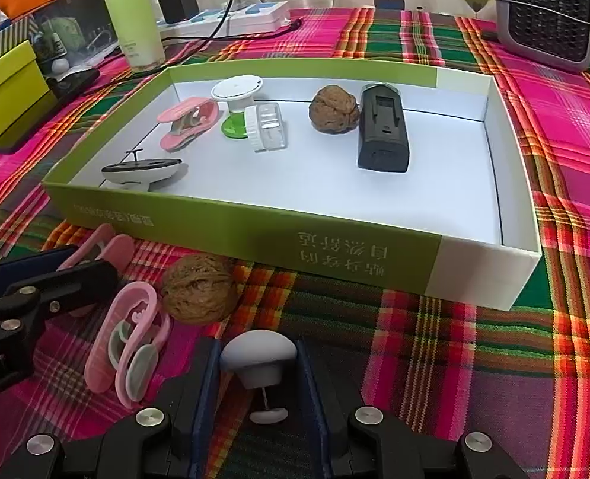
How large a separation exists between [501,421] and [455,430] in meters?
0.018

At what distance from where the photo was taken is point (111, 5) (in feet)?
1.005

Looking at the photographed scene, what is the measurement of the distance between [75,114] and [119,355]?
31.6 cm

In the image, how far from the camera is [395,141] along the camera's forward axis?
175 mm

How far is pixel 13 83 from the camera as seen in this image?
360mm

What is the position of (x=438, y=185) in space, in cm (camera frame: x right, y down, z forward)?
(7.4, -2.8, 17.7)

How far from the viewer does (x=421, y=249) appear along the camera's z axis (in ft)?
0.385

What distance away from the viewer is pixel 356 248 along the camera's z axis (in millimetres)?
128

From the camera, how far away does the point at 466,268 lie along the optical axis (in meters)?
0.117

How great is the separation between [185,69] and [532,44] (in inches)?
13.48

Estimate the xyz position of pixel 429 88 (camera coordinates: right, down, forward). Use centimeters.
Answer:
(8.8, -9.7, 20.9)

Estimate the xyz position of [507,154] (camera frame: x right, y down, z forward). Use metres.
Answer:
(0.106, -0.042, 0.155)

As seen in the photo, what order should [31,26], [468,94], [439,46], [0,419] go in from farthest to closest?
[31,26]
[439,46]
[468,94]
[0,419]

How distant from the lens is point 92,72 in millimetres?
372

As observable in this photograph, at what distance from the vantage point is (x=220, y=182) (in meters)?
0.199

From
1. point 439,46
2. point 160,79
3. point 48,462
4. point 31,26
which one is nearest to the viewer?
point 48,462

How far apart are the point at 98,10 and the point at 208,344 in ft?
2.173

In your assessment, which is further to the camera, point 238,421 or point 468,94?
point 468,94

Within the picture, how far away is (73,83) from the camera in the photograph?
1.189 ft

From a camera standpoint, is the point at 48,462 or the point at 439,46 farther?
the point at 439,46

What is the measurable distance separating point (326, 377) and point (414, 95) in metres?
0.193

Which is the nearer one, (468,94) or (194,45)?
(468,94)

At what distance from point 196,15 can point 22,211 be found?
15.16 inches
